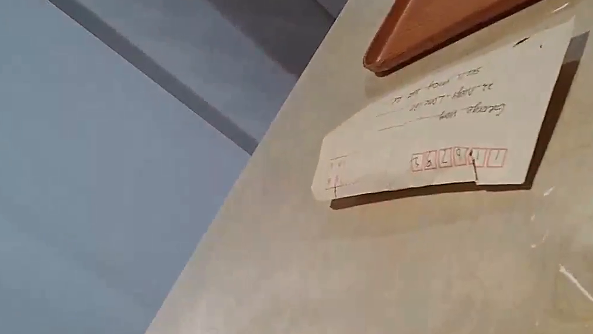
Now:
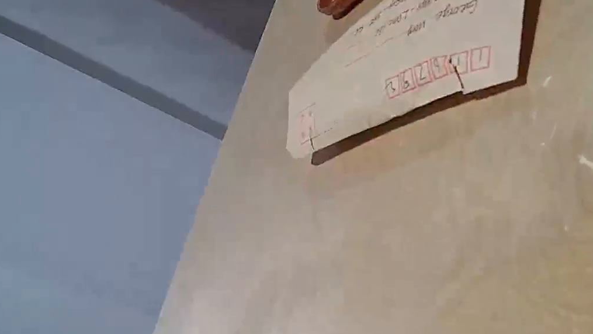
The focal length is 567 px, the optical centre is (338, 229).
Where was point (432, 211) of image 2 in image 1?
[429, 278]
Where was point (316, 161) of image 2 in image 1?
[335, 207]
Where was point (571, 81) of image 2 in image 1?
[568, 196]
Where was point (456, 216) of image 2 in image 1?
[449, 289]
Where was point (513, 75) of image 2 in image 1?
[521, 179]
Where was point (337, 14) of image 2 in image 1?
[380, 72]
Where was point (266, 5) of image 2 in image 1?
[310, 31]
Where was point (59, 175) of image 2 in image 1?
[81, 150]
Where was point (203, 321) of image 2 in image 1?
[201, 326]
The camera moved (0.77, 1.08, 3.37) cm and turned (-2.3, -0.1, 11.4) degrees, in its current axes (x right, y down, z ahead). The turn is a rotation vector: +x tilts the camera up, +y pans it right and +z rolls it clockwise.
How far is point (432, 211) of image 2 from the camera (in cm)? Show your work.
Match in image 1: (429, 278)
Lens distortion: small
With the camera's turn undone = (429, 278) rotated by (2.3, 0.1, -11.4) degrees = (435, 236)
Disparity in y = 236 - 211 = 25 px
Pixels from centre = 236 - 229 = 7 px
Depth = (focal length * move down - pixels from centre * move ahead) / disparity = (567 * 1.08 - 7 * 3.37) / 25 = (612.36 - 23.59) / 25 = 588.77 / 25 = 23.6 cm
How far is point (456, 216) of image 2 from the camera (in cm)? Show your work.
Match in image 1: (449, 289)
Lens distortion: small
With the camera's turn undone = (449, 289) rotated by (2.3, 0.1, -11.4) degrees = (457, 243)
Disparity in y = 243 - 216 = 27 px
Pixels from centre = 243 - 229 = 14 px
Depth = (focal length * move down - pixels from centre * move ahead) / disparity = (567 * 1.08 - 14 * 3.37) / 27 = (612.36 - 47.18) / 27 = 565.18 / 27 = 20.9 cm
